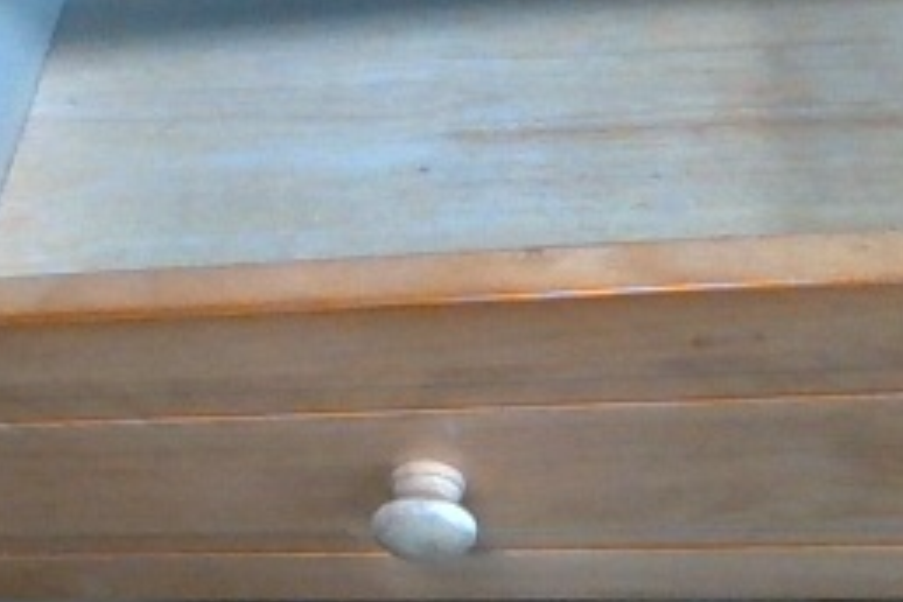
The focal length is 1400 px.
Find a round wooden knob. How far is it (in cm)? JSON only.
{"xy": [425, 523], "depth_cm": 32.8}
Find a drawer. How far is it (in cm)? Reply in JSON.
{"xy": [624, 204], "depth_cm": 42.9}
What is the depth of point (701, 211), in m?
0.421
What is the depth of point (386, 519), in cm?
33.1
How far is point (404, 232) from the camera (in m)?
0.441
